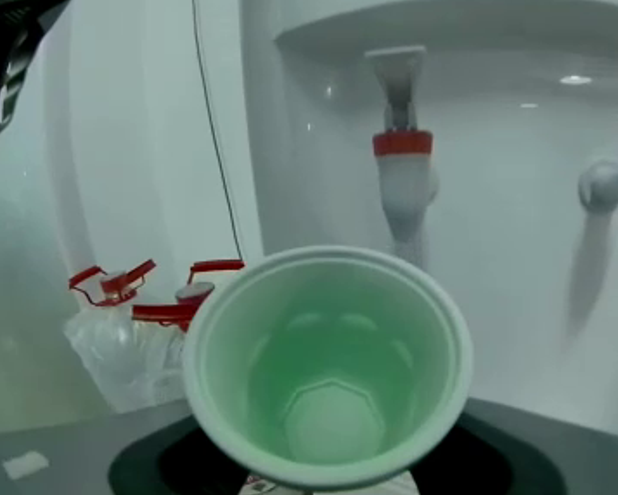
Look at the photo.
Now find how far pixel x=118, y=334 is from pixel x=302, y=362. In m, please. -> 0.556 meters
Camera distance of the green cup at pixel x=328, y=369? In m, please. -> 0.102 meters
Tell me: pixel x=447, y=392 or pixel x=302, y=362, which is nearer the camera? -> Pixel x=447, y=392
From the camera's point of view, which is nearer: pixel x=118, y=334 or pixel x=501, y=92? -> Pixel x=501, y=92
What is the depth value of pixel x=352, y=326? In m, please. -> 0.098 meters
